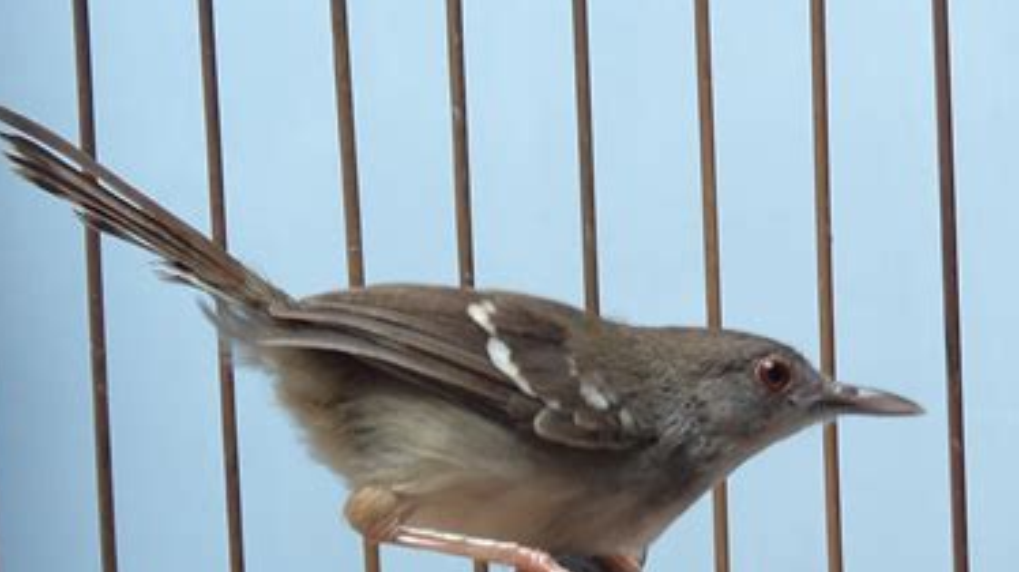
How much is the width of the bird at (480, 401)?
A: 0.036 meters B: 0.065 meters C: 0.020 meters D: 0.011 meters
A
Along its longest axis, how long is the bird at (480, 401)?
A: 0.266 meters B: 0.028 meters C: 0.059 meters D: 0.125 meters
D
